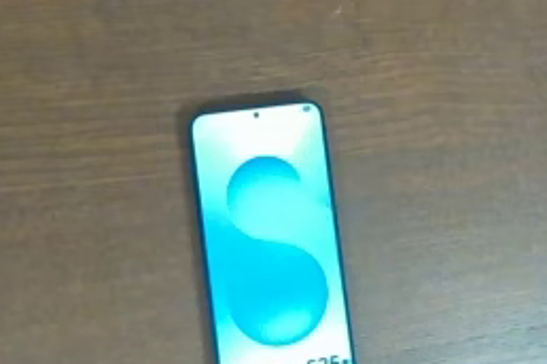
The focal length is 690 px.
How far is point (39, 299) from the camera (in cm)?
36.1
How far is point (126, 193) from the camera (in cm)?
37.4
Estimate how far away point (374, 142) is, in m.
0.401
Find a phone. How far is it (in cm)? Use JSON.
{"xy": [261, 149], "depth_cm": 37.8}
